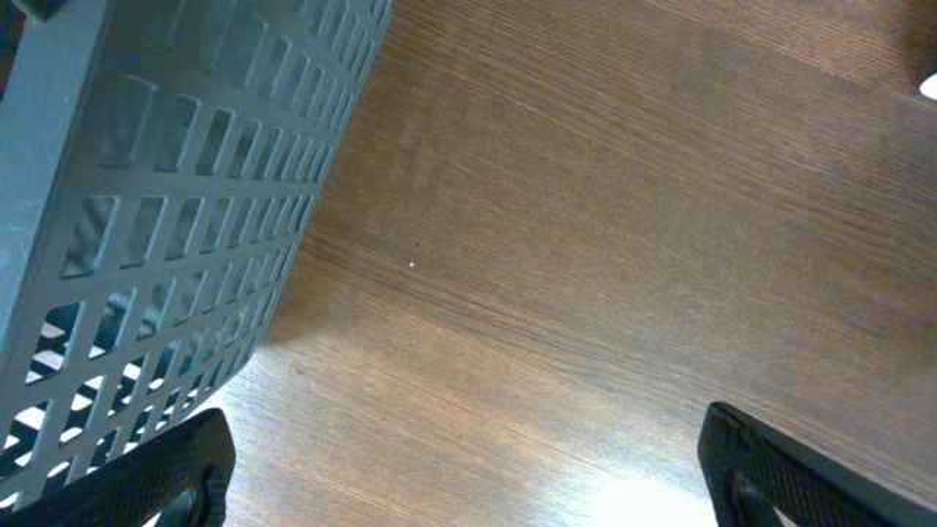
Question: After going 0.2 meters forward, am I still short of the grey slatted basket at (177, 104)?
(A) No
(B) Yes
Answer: (A) No

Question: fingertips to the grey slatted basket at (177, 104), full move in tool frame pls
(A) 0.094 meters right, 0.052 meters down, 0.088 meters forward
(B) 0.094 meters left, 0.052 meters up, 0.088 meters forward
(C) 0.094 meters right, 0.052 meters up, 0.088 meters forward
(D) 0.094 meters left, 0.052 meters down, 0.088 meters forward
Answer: (B) 0.094 meters left, 0.052 meters up, 0.088 meters forward

